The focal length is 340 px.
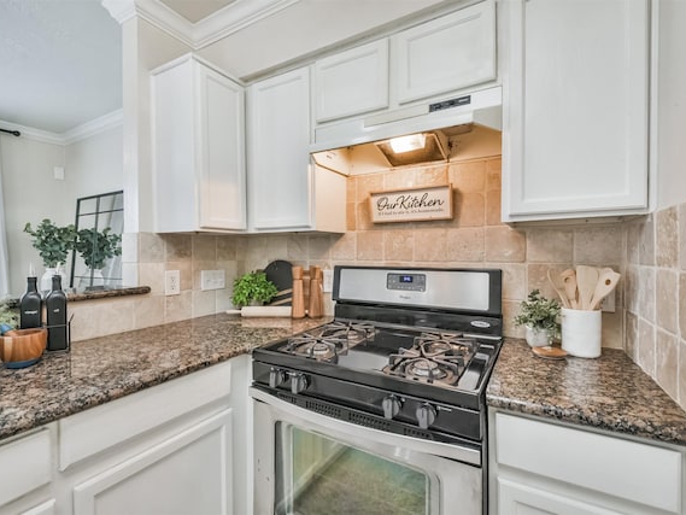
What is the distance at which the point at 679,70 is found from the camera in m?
0.83

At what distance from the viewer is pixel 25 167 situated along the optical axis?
138 inches

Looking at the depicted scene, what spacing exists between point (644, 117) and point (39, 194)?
194 inches

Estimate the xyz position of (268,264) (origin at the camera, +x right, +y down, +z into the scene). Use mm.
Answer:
(-456, 44, 2032)

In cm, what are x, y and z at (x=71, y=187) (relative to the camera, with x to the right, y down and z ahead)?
(-307, -79, 374)

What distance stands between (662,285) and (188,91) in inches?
72.5

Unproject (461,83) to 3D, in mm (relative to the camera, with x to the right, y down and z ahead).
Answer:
(422, -622, 1220)

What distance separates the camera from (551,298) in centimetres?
136

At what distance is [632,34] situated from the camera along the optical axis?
3.16ft

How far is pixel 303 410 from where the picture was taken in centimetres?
110

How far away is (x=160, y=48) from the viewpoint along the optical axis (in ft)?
5.35

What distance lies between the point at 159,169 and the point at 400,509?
1685 mm

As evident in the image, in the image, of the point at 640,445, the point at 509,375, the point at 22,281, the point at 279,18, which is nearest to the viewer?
the point at 640,445

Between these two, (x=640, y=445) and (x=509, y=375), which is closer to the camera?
(x=640, y=445)

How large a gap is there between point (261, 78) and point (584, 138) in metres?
1.53

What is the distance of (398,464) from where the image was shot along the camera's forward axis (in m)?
1.01

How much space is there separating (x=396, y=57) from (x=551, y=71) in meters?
0.57

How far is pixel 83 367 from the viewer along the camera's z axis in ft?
3.41

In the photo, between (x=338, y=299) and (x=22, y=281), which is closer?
(x=338, y=299)

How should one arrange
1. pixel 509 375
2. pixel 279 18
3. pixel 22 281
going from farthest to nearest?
1. pixel 22 281
2. pixel 279 18
3. pixel 509 375

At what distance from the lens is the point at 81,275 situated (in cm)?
333

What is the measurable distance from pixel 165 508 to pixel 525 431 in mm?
1056

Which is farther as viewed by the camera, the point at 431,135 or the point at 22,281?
the point at 22,281
